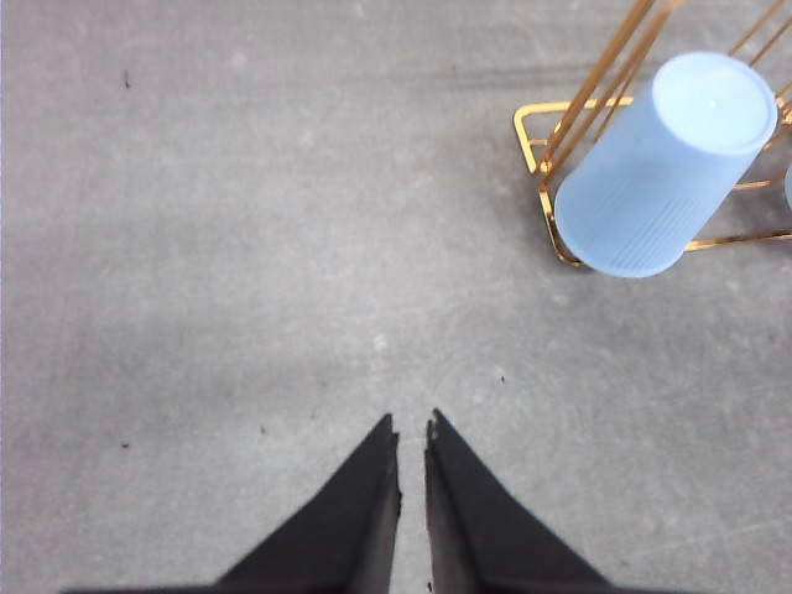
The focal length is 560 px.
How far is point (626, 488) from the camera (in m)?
0.339
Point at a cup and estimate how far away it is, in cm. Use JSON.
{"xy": [672, 155], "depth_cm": 25.9}
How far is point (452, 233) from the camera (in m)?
0.387
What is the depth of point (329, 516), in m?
0.084
